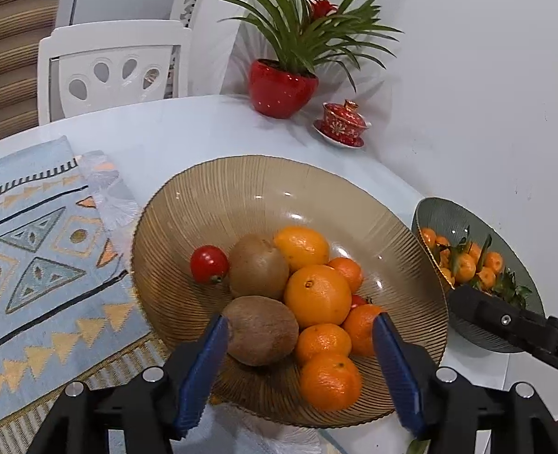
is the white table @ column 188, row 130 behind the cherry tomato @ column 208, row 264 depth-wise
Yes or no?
yes

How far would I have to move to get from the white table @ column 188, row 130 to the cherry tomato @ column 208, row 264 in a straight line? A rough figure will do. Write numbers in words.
thirty-two centimetres

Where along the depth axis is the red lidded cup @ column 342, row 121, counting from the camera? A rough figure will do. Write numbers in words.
fifty-four centimetres

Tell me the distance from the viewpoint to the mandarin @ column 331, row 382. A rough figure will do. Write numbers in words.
sixteen centimetres

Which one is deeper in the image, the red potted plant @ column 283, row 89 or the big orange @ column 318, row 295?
the red potted plant

